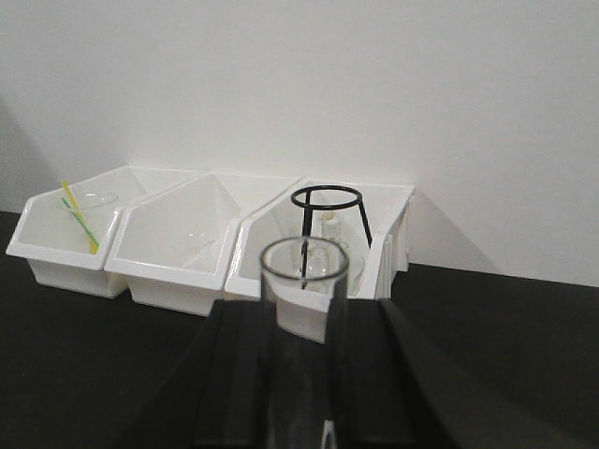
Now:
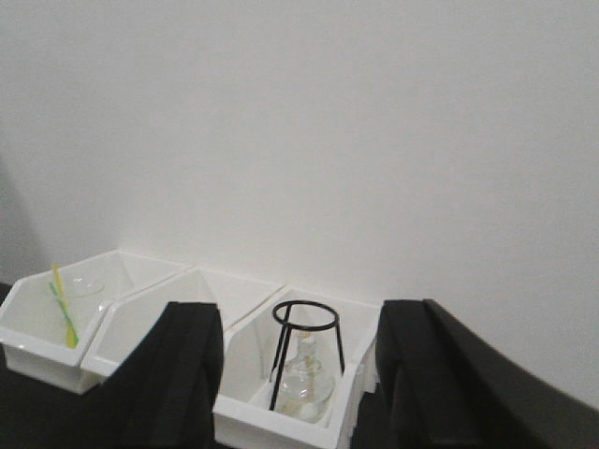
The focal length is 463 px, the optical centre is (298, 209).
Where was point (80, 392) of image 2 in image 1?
[110, 296]
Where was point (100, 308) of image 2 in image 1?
[115, 213]
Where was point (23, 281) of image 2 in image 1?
[35, 198]
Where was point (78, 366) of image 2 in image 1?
[102, 269]
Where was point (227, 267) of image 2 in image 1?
[241, 166]
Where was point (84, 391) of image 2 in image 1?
[115, 295]
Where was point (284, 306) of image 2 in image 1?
[304, 192]
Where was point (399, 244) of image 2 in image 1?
[420, 114]
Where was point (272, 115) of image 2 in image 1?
out of view
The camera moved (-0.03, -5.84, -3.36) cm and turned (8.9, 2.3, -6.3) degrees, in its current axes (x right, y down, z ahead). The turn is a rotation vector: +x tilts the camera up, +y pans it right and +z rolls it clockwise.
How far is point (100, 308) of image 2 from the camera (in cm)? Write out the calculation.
Match in image 1: (115, 213)
Lens distortion: small
With the camera's turn undone = (115, 213) rotated by (-8.9, -2.3, 6.3) degrees = (88, 264)
Disparity in y = 264 − 308 = -44 px
Pixels from centre = 264 − 209 = 55 px
Depth = (focal length × move down − pixels from centre × move ahead) / disparity = (463 × (-5.84) − 55 × (-3.36)) / (-44) = (-2703.92 − (-184.8)) / (-44) = -2519.12 / (-44) = 57.3 cm
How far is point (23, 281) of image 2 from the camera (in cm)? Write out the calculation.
Match in image 1: (35, 198)
Lens distortion: small
With the camera's turn undone = (35, 198) rotated by (-8.9, -2.3, 6.3) degrees = (8, 240)
Disparity in y = 240 − 281 = -41 px
Pixels from centre = 240 − 209 = 31 px
Depth = (focal length × move down − pixels from centre × move ahead) / disparity = (463 × (-5.84) − 31 × (-3.36)) / (-41) = (-2703.92 − (-104.16)) / (-41) = -2599.76 / (-41) = 63.4 cm
